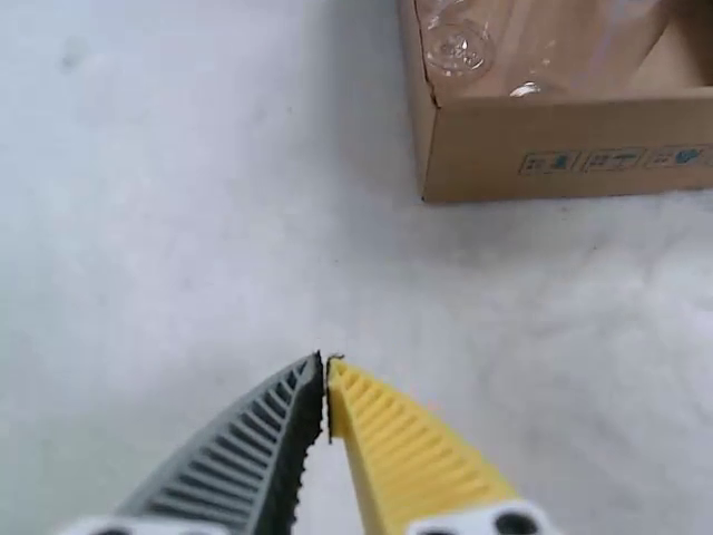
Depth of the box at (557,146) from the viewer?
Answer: 0.169 metres
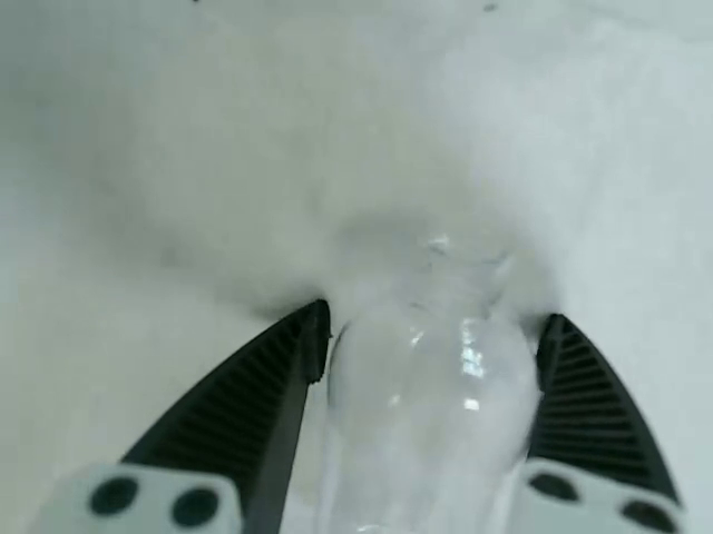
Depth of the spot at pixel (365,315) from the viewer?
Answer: 0.138 metres
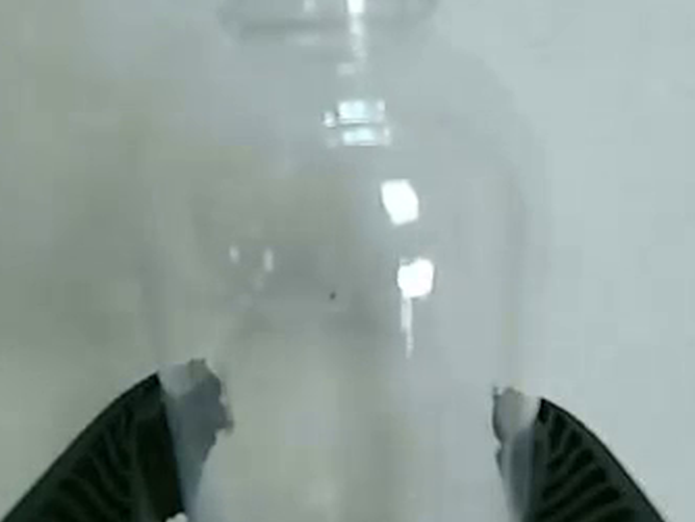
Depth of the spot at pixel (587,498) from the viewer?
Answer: 0.105 metres
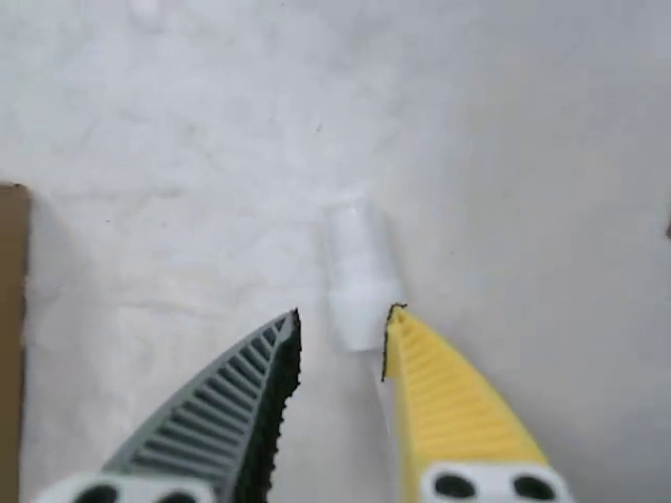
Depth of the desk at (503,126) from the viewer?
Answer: 0.147 metres
